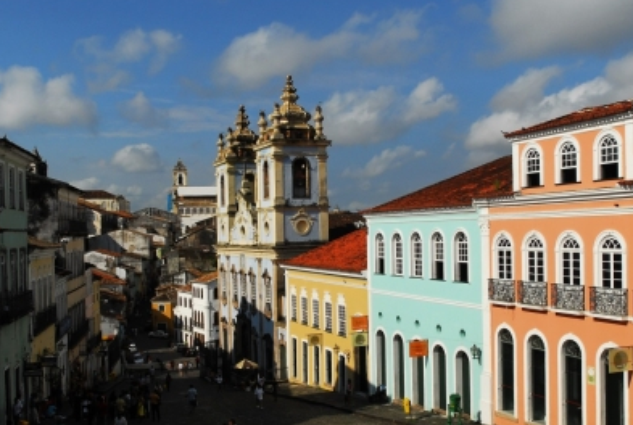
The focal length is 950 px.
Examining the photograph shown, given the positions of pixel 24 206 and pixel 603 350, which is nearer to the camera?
pixel 603 350

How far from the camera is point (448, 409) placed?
2939cm

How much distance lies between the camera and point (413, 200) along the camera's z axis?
3569cm

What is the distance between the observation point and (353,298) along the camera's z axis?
40075 millimetres

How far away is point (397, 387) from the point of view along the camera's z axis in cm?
3583

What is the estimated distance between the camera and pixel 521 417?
27.8m

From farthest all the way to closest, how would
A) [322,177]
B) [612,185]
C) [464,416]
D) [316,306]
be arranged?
[322,177], [316,306], [464,416], [612,185]

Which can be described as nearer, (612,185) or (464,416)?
(612,185)

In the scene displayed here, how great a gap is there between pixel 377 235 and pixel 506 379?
9.97 m

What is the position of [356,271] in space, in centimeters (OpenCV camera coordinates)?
(168, 245, 3958)

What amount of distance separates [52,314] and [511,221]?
20.4m

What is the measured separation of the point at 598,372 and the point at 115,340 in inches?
1877

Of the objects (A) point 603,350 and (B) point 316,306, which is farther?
(B) point 316,306

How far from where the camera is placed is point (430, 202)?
109 feet

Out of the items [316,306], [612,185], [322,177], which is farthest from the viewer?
[322,177]

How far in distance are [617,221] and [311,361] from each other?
972 inches

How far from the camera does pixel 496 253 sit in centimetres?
2891

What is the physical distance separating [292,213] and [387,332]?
62.6ft

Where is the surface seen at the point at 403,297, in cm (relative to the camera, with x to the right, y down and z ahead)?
(321, 313, 3512)

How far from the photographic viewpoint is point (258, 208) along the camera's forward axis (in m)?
57.5

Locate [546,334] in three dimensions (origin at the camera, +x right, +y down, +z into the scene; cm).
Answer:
(645, 341, 2666)

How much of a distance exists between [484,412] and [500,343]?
2300 millimetres

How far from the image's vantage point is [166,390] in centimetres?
4783
